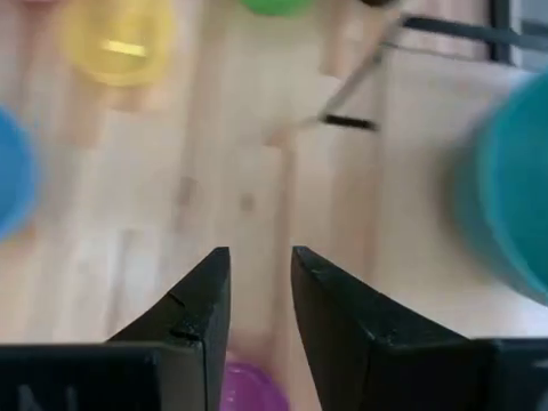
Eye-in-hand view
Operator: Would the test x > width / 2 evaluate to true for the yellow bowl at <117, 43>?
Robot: no
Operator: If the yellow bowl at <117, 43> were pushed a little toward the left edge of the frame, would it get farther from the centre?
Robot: yes
